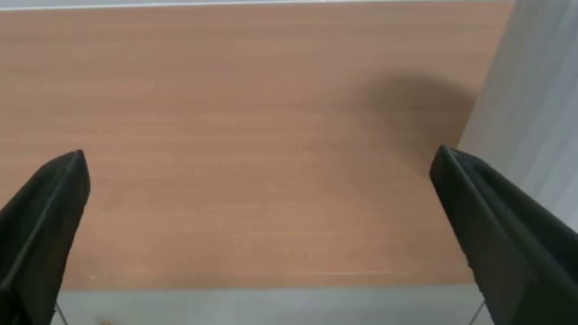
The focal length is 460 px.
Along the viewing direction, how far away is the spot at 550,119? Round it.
The depth is 0.36 m.
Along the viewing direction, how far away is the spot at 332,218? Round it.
The depth is 0.43 m.
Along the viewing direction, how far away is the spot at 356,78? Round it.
The depth is 0.64 m.
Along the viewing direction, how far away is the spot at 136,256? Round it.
The depth is 0.37 m.
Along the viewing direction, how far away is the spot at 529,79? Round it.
The depth is 0.37 m.
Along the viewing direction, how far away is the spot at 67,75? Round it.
The depth is 0.60 m.
